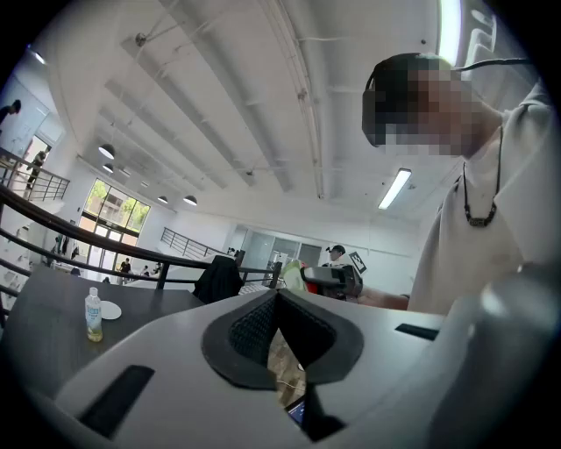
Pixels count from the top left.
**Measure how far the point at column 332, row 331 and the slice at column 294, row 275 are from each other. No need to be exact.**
approx. 0.19 m

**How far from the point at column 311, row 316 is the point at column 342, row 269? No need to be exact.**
approx. 0.23 m

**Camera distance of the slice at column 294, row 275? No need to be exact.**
approx. 0.24 m

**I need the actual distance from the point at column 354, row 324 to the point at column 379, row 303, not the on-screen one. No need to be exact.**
approx. 0.30 m

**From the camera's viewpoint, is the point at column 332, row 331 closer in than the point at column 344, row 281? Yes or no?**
yes

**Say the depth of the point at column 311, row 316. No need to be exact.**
approx. 0.07 m

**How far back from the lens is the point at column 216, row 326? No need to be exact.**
approx. 0.06 m

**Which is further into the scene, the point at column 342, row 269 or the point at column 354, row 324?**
the point at column 342, row 269

